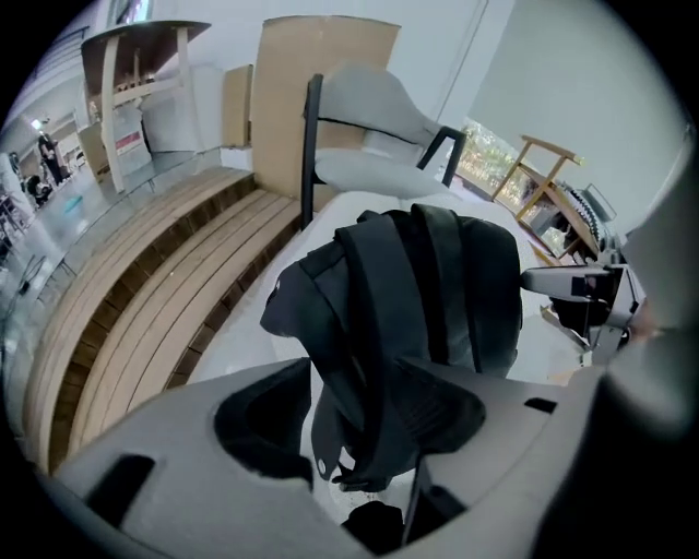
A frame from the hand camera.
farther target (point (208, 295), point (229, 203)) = point (229, 203)
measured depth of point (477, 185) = 82.5 centimetres
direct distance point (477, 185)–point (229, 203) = 143.9 centimetres
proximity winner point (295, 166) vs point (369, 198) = point (369, 198)
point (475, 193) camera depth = 83.6 centimetres
